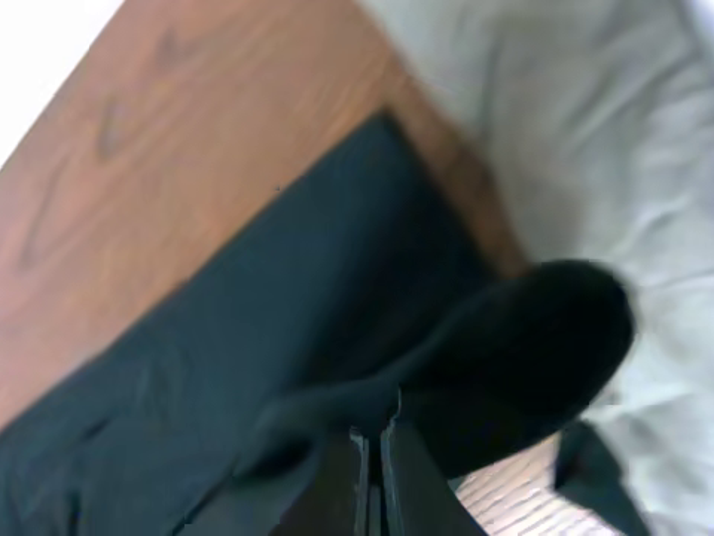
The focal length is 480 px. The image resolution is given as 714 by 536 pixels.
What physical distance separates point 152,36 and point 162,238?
15.6 cm

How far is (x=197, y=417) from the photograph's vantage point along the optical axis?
0.327 meters

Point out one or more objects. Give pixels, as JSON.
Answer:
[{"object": "black fabric", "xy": [494, 358]}]

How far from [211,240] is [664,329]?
0.872 feet

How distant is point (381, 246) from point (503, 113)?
0.097 m

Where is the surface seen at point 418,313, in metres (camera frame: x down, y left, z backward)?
(0.024, -0.033, -0.255)

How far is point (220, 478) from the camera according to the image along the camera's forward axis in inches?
12.34

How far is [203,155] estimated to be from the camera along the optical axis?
338 mm

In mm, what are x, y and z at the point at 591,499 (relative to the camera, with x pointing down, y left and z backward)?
(103, -105, -212)

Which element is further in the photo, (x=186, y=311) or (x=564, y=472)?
(x=186, y=311)

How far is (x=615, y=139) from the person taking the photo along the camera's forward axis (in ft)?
0.607

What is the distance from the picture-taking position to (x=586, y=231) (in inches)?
7.66

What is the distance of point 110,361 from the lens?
1.220 feet

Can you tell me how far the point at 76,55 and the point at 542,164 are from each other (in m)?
0.396

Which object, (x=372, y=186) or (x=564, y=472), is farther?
(x=372, y=186)

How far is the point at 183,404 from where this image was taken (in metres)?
0.334

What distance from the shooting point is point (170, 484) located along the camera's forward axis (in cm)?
33.6

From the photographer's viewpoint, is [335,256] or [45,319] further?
[45,319]
